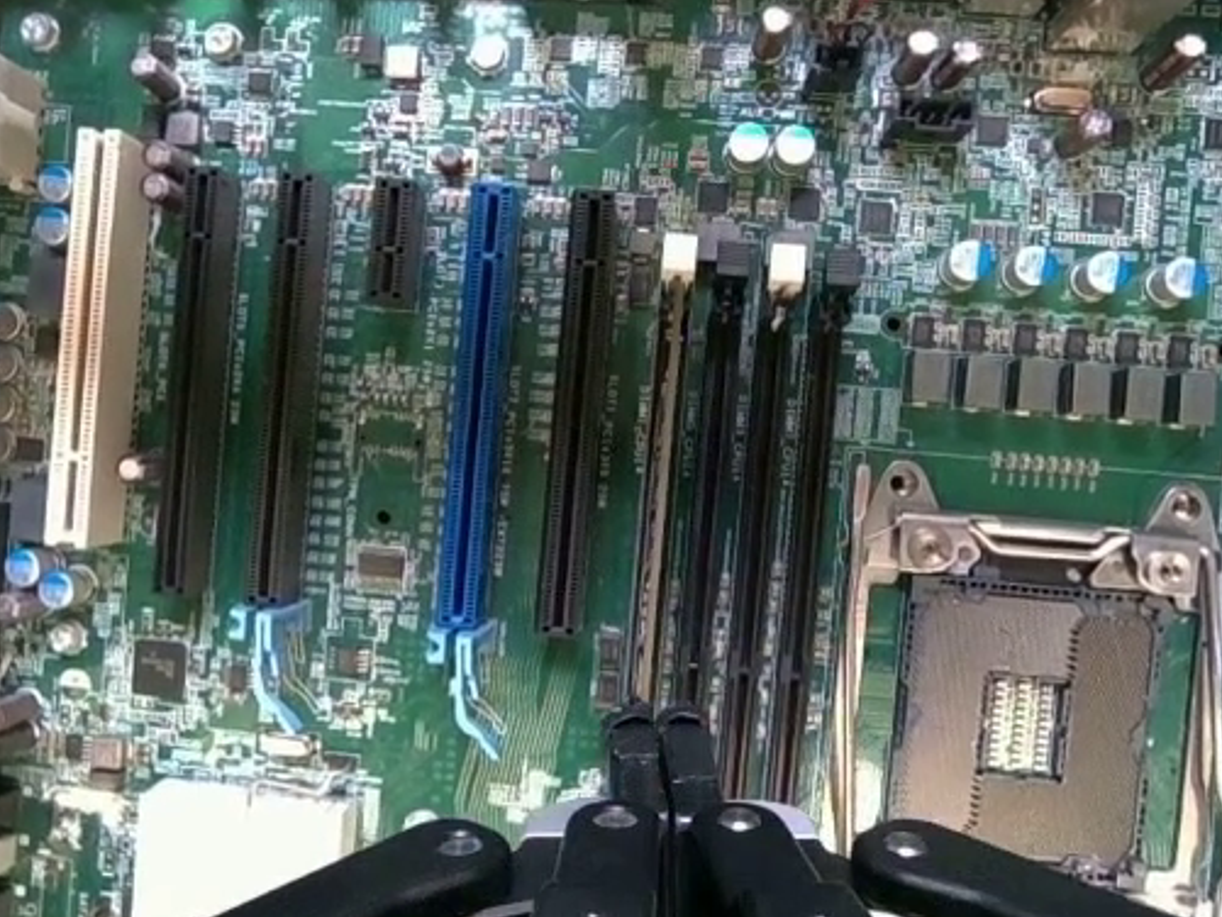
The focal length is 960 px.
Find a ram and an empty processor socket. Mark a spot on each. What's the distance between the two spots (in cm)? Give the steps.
Ram: pixel (654, 484), depth ≈ 19.7 cm
Empty processor socket: pixel (1032, 718), depth ≈ 19.3 cm
Difference in the image plane ≈ 9.0 cm
Depth difference = 19.7 − 19.3 = 0.4 cm
Total distance = √(difference in the image plane² + depth difference²) = √(9.0² + 0.4²) = 9.0 cm
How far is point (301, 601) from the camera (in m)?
0.21
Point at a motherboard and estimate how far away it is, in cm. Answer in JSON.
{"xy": [384, 437], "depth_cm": 20.5}
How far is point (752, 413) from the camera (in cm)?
19.5
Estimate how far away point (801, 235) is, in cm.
19.1
